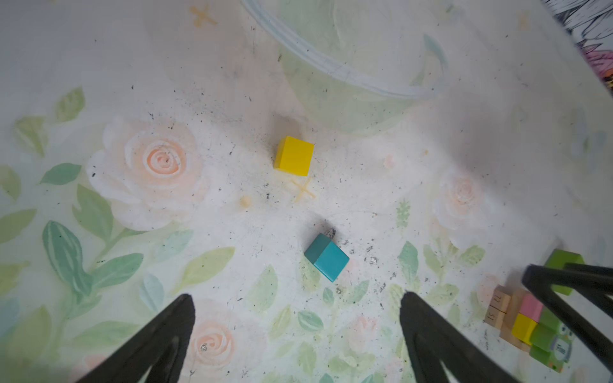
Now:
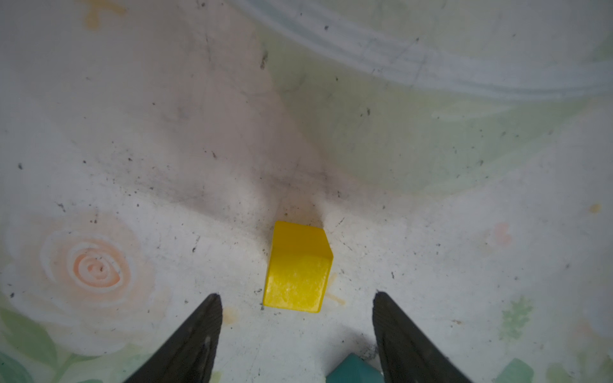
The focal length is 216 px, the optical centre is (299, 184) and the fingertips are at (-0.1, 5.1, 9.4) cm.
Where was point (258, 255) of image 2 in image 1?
[268, 160]
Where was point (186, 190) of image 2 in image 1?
[231, 116]
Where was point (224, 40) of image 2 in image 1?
[262, 45]
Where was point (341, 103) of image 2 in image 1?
[314, 84]
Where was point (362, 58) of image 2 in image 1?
[323, 66]
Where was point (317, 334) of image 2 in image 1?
[299, 218]
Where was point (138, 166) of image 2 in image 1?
[206, 98]
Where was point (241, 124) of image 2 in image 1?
[266, 85]
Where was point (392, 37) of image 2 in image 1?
[335, 60]
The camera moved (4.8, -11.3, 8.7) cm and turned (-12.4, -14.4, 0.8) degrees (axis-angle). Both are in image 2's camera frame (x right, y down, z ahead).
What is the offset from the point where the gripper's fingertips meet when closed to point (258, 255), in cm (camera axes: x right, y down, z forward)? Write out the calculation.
In image 1: (268, 160)
Lens distortion: small
Without the rotation = (268, 160) rotated by (12.4, 14.4, -0.8) degrees = (322, 111)
Shift in y = 111 - 255 = -144 px
Pixels from centre = 111 - 184 = -73 px
Depth = (focal length * move down - pixels from centre * move ahead) / shift = (216 * (-11.3) - (-73) * 8.7) / (-144) = (-2440.8 - (-635.1)) / (-144) = -1805.7 / (-144) = 12.5 cm
Right of the camera ≈ -2.4 cm
Down from the camera ≈ 3.8 cm
From the fingertips = (right, down, depth) - fingertips = (-2.4, 3.8, 12.5) - (-0.1, 5.1, 9.4) = (-2.3, -1.3, 3.1) cm
Is that point where the fingertips would close? no
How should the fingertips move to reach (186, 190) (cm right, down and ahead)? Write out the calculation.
In image 1: (231, 116)
Lens distortion: small
Without the rotation = (231, 116) rotated by (12.4, 14.4, -0.8) degrees = (283, 65)
Shift in y = 65 - 190 = -125 px
Pixels from centre = 65 - 184 = -119 px
Depth = (focal length * move down - pixels from centre * move ahead) / shift = (216 * (-11.3) - (-119) * 8.7) / (-125) = (-2440.8 - (-1035.3)) / (-125) = -1405.5 / (-125) = 11.2 cm
Right of the camera = (x - centre x) * depth / focal length = (186 - 299) * 11.2 / 216 = -5.9 cm
Down from the camera = (y - centre y) * depth / focal length = (190 - 184) * 11.2 / 216 = 0.3 cm
From the fingertips = (right, down, depth) - fingertips = (-5.9, 0.3, 11.2) - (-0.1, 5.1, 9.4) = (-5.8, -4.8, 1.8) cm
Is that point where the fingertips would close? no
